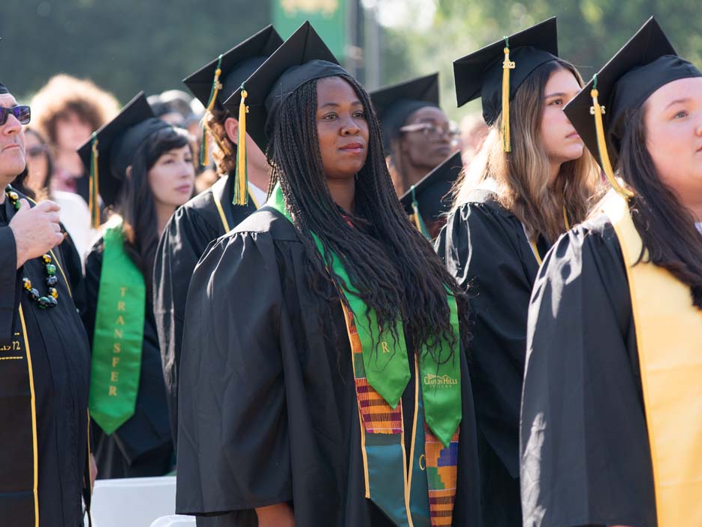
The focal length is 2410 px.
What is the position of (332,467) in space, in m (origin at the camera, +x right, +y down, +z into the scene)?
(-0.06, 0.61, 7.25)

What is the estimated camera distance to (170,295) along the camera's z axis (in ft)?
31.6

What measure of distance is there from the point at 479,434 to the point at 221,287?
1.70 meters

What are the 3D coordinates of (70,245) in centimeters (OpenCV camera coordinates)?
(-117, -8, 1005)

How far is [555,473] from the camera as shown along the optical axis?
5716mm

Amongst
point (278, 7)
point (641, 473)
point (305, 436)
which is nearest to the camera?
point (641, 473)

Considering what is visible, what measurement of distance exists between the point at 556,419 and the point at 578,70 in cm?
437

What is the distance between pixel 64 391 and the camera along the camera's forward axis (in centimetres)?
855

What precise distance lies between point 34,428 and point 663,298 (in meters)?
3.11

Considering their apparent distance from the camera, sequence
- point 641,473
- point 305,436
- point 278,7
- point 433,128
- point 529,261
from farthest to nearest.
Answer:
point 278,7
point 433,128
point 529,261
point 305,436
point 641,473

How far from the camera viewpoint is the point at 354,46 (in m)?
28.8

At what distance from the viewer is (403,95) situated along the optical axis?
42.7 feet

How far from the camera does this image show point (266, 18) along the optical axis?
4947 centimetres

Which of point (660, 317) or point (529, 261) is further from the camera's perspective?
point (529, 261)

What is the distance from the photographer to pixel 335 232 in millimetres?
7594

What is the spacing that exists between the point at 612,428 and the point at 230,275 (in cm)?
185

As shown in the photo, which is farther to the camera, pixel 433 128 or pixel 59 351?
pixel 433 128

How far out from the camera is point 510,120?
29.9 ft

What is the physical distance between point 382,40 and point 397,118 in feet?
150

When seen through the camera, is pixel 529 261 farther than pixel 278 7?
No

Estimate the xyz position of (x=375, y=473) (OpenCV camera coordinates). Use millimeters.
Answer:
(71, 620, 7137)

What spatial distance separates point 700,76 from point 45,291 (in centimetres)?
327

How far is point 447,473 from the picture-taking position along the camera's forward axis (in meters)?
7.53
